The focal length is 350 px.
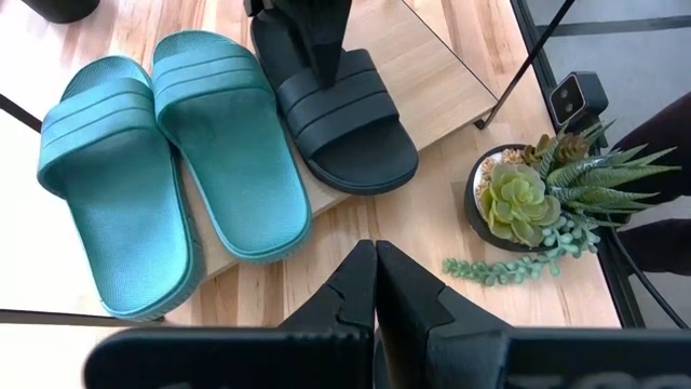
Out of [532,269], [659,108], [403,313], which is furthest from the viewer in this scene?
[659,108]

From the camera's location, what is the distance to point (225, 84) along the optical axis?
296mm

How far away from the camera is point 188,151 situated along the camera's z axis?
0.982 feet

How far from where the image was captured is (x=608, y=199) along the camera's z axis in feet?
0.955

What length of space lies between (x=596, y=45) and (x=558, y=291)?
1.592 m

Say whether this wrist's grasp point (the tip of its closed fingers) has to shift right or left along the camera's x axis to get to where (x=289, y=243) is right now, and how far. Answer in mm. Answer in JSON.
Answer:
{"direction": "left", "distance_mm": 56}

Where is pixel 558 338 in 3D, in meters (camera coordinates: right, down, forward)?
(0.021, 0.014, 0.035)

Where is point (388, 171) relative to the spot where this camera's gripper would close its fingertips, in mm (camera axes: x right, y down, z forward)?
(25, -42, 197)

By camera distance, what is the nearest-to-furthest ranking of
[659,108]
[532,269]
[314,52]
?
[314,52]
[532,269]
[659,108]

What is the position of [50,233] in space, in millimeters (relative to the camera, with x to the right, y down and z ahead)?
(-309, 38, 358)

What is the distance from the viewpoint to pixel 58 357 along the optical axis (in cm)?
31.7

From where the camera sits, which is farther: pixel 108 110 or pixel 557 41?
pixel 557 41

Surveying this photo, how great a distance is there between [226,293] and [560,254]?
1.034 feet

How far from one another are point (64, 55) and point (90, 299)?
0.324 metres

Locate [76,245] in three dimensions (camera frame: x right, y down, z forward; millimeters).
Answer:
(-278, 49, 354)

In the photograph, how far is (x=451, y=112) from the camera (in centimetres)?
35.3

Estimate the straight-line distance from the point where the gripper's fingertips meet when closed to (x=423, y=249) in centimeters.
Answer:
25.5

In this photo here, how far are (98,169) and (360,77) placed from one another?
232 millimetres

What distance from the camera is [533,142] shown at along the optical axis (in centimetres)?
39.7

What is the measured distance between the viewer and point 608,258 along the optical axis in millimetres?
350

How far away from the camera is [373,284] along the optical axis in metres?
0.075

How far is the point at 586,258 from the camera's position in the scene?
1.148 ft

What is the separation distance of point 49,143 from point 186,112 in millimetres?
106

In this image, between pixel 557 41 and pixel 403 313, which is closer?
pixel 403 313

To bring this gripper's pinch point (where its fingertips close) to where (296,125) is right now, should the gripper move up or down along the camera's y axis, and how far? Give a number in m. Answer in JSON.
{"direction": "up", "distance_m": 0.081}

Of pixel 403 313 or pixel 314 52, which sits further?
pixel 314 52

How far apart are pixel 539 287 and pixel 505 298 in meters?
0.035
